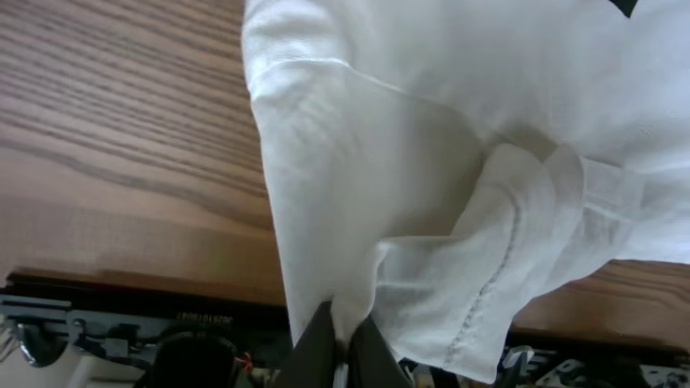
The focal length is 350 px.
The actual distance between the point at <175, 267> and the point at <101, 46> is close to 171 mm.
The point at <79, 135> and the point at <248, 106> are 102 mm apart.
Seen from the camera, the point at <79, 135> lies at a depth of 204 mm.
Between the point at <248, 106> and the point at <368, 330>, the more distant from the lens is the point at <248, 106>.
